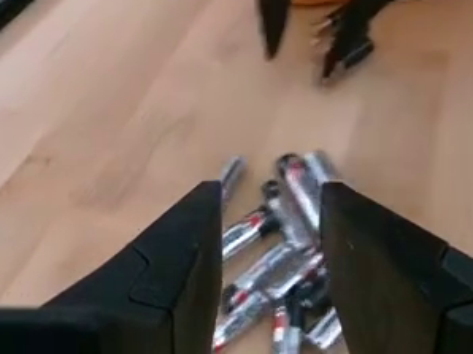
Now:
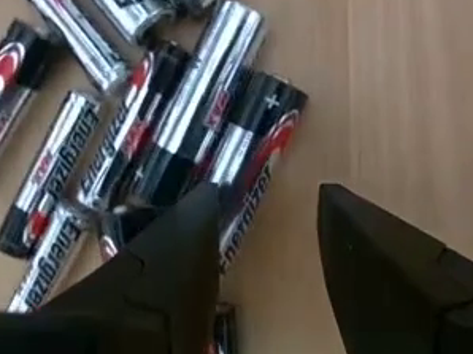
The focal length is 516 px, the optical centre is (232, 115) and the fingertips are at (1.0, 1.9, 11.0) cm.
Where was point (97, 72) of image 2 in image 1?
[292, 239]
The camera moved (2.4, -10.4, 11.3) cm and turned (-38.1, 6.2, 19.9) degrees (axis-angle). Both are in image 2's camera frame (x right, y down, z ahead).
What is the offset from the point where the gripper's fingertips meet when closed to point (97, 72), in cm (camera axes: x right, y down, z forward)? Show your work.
In image 1: (292, 239)
Lens distortion: small
Corrected for the turn = (292, 239) rotated by (38.1, -6.2, -19.9) degrees = (214, -134)
Shift in y = -134 − 72 = -206 px
Pixels from centre = -134 − 115 = -249 px
Depth = (focal length × move down − pixels from centre × move ahead) / shift = (516 × (-10.4) − (-249) × 11.3) / (-206) = (-5366.4 − (-2813.7)) / (-206) = -2552.7 / (-206) = 12.4 cm
Right of the camera = (x − centre x) × depth / focal length = (97 − 232) × 12.4 / 516 = -3.2 cm
Down from the camera = (y − centre y) × depth / focal length = (72 − 115) × 12.4 / 516 = -1.0 cm
Offset = (right, down, depth) − fingertips = (-3.2, -1.0, 12.4) − (1.0, 1.9, 11.0) = (-4.2, -2.9, 1.4) cm
Between the fingers? no
